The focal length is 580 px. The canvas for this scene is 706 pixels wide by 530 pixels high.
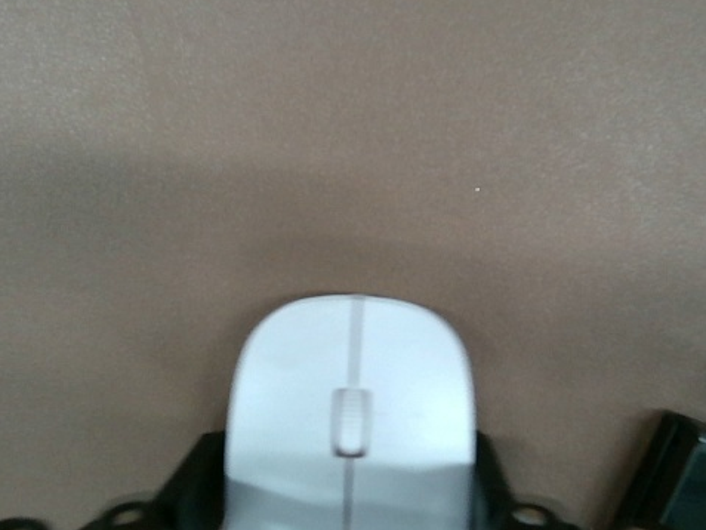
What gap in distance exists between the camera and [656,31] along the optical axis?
12.9 cm

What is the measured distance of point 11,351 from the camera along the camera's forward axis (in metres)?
0.15

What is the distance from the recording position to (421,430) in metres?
0.13

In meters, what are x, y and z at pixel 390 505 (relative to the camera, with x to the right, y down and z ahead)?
(0.009, 0.055, 0.130)

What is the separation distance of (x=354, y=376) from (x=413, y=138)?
0.06m

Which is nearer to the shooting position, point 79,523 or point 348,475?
point 348,475

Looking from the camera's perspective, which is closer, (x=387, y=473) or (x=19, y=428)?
(x=387, y=473)

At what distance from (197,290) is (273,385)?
0.101ft

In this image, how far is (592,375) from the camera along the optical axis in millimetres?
139

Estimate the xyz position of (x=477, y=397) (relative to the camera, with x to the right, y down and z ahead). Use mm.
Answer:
(31, 33, 141)

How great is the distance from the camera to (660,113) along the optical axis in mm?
131

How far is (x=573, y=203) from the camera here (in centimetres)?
13.5

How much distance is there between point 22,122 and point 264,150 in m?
0.06

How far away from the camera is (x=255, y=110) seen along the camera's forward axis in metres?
0.14

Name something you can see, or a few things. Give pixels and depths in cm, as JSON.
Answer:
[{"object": "white mouse", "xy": [348, 437], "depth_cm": 13.1}]

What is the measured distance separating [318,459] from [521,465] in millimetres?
52

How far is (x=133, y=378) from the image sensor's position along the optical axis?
0.482 feet
